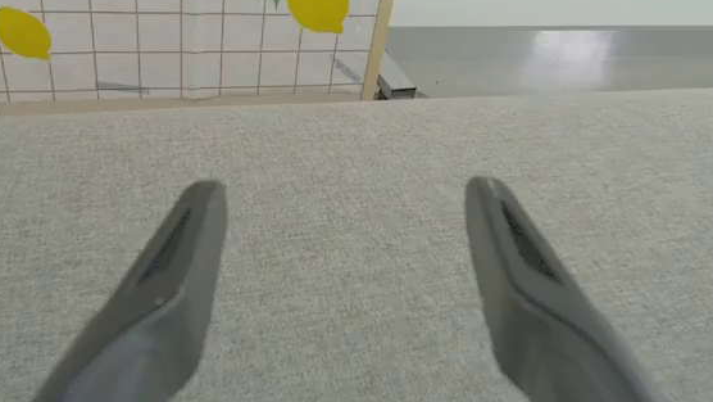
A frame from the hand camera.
**Check whether the surface at (702, 3) lies at a greater depth than the surface at (545, 376).
A: Yes
B: No**
A

**What's the distance to the surface at (679, 126) from the camera position?
A: 31 cm
B: 18 cm**
A

**How distant is the surface at (545, 376) from the surface at (679, 126)?
A: 79 cm
B: 46 cm
C: 28 cm**
C

**What's the distance from my viewpoint to the surface at (567, 43)?
A: 28 cm
B: 60 cm
C: 126 cm**
C

**Of the surface at (567, 177) and the surface at (5, 8), which sits deeper in the scene?
A: the surface at (5, 8)
B: the surface at (567, 177)**
A

